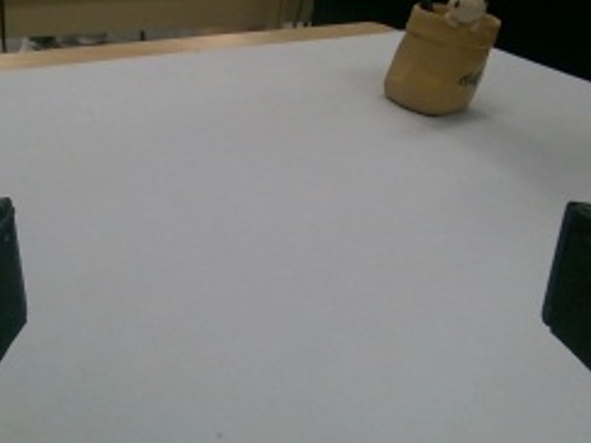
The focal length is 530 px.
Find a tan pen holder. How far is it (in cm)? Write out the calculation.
Location: (434, 74)
Endpoints: (420, 110), (454, 24)
Size in pixels = sqrt((454 - 420)^2 + (110 - 24)^2) = 92 px
Physical size: about 7.1 cm
Depth = focal length * physical size / size in pixels = 530 * 7.1 / 92 = 40.9 cm
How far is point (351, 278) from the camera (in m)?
0.255
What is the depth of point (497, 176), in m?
0.369
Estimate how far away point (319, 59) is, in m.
0.543
